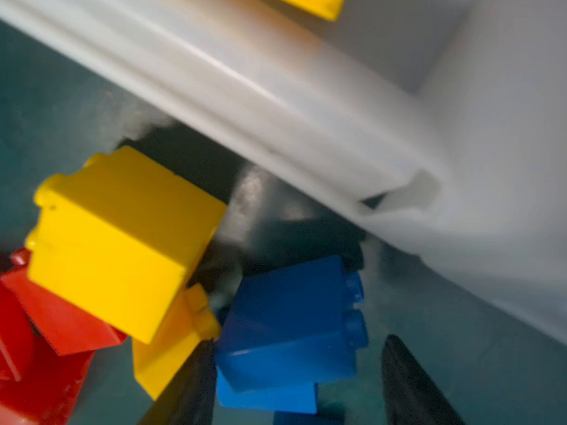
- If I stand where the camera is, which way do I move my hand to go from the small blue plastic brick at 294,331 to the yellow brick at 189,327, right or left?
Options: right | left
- left
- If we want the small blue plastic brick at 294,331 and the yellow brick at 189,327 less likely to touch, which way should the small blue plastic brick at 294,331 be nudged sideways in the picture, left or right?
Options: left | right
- right
